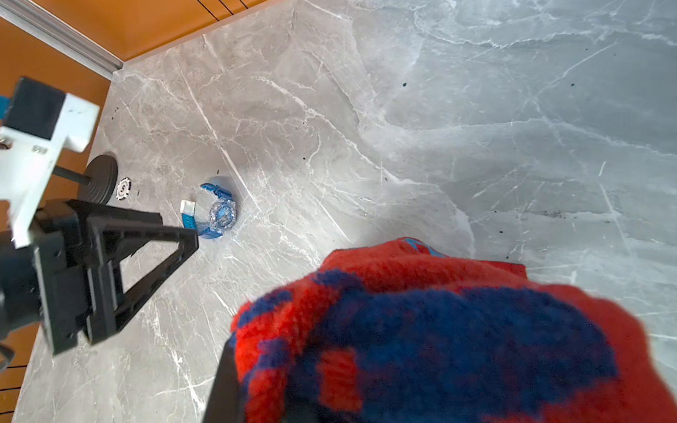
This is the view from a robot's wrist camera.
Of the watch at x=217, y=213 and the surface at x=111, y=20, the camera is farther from the surface at x=111, y=20.
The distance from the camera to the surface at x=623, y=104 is 31 cm.
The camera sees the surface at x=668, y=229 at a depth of 29 cm.
